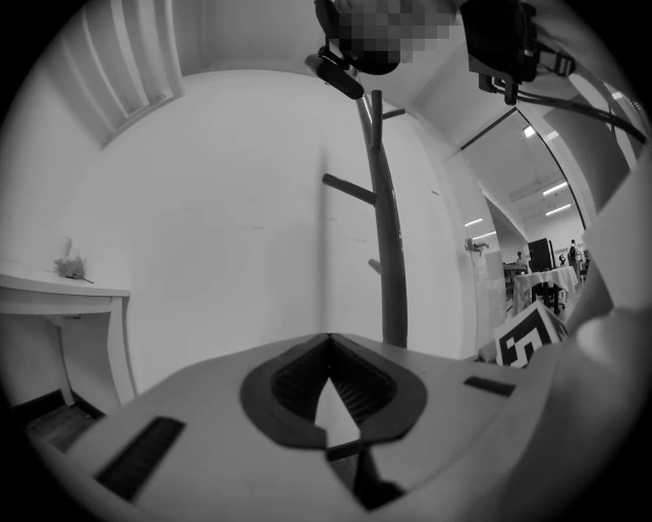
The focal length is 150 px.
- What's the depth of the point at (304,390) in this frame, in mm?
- Estimated at 76 millimeters.
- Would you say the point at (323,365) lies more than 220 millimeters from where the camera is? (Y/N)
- N
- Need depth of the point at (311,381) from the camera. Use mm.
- About 84 millimeters.
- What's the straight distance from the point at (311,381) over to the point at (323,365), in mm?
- Looks like 15 millimeters.
